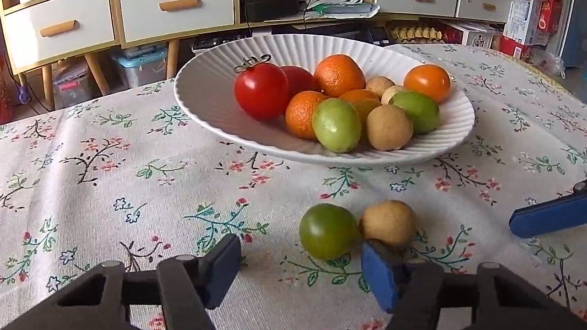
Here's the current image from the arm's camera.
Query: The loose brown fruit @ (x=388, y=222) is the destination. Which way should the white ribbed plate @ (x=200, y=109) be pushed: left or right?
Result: right
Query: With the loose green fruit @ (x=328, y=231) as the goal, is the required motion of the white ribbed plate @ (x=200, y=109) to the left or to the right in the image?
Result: right
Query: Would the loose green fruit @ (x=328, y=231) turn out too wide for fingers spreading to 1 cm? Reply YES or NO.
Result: YES
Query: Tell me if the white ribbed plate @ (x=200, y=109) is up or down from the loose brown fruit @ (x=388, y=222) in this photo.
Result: up
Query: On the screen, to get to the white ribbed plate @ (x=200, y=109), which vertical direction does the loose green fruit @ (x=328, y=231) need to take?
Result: up
